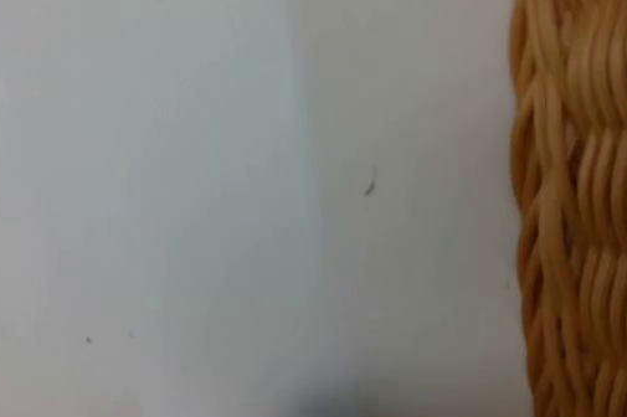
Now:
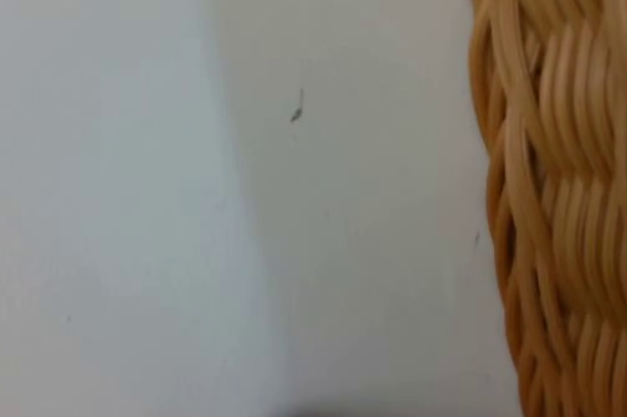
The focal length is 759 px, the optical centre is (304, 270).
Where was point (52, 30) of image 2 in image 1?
[180, 126]
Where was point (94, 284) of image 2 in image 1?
[211, 340]
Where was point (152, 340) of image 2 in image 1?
[254, 385]
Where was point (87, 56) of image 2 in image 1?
[207, 147]
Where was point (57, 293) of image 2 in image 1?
[182, 349]
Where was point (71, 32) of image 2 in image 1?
[194, 127]
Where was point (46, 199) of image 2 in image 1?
[174, 270]
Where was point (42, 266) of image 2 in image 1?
[170, 326]
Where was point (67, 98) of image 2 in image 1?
[191, 183]
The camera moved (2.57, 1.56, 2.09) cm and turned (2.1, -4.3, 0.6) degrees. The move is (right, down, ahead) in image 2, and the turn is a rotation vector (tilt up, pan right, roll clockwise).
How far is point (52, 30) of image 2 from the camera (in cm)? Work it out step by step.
Match in image 1: (180, 126)
Lens distortion: small
With the camera's turn undone = (180, 126) rotated by (-2.1, 4.3, -0.6) degrees = (237, 157)
Shift in x = 237 - 52 = 185 px
Pixels from centre = 237 - 304 = -67 px
Depth = (focal length · move right - pixels from centre · move ahead) / shift = (759 · 2.57 - (-67) · 2.09) / 185 = (1950.63 - (-140.03)) / 185 = 2090.66 / 185 = 11.3 cm
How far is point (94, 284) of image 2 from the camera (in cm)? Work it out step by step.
Match in image 1: (211, 340)
Lens distortion: small
With the camera's turn undone = (211, 340) rotated by (-2.1, 4.3, -0.6) degrees = (269, 368)
Shift in x = 269 - 94 = 175 px
Pixels from centre = 269 - 304 = -35 px
Depth = (focal length · move right - pixels from centre · move ahead) / shift = (759 · 2.57 - (-35) · 2.09) / 175 = (1950.63 - (-73.15)) / 175 = 2023.78 / 175 = 11.6 cm
